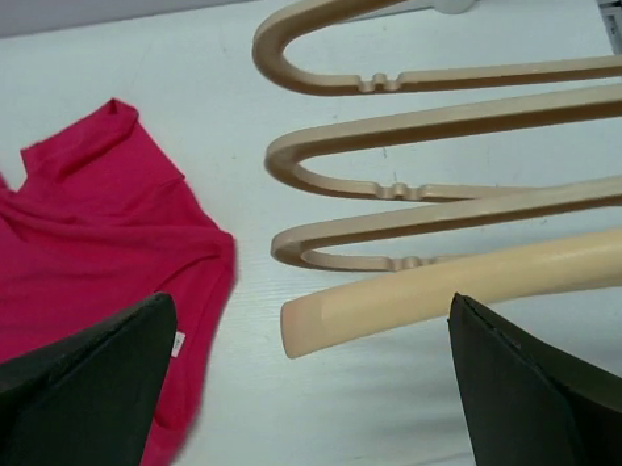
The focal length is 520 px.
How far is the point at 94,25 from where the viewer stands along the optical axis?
66.5 centimetres

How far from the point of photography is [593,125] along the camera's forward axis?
54.7 cm

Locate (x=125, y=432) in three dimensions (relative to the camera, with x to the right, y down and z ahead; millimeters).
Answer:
(-42, 45, 116)

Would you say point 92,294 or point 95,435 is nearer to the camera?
point 95,435

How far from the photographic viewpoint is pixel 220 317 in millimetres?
528

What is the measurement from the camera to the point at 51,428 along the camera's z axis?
0.282ft

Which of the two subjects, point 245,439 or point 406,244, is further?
point 406,244

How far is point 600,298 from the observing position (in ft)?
1.607

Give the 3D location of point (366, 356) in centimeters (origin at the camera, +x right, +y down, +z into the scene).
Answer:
(5.4, 12.1, 49.9)

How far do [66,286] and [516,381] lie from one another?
549 mm

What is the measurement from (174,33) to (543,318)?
538mm

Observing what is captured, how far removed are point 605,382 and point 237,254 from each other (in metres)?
0.482

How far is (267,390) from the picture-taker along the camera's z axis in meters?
0.501

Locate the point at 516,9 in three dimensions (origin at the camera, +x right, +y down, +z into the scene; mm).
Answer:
(242, -264, 602)

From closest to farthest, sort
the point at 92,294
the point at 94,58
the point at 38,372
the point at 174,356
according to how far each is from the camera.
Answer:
the point at 38,372 → the point at 174,356 → the point at 92,294 → the point at 94,58

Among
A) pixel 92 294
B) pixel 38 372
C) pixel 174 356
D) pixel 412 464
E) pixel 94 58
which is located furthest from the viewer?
pixel 94 58

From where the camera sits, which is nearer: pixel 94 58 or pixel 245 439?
pixel 245 439

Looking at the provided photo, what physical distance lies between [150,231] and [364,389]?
0.275 meters

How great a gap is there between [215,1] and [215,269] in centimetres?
34.2

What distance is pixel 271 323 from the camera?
0.521 metres

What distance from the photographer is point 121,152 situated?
23.60 inches

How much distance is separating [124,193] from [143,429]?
491 millimetres

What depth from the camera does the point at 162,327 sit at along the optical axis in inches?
5.55
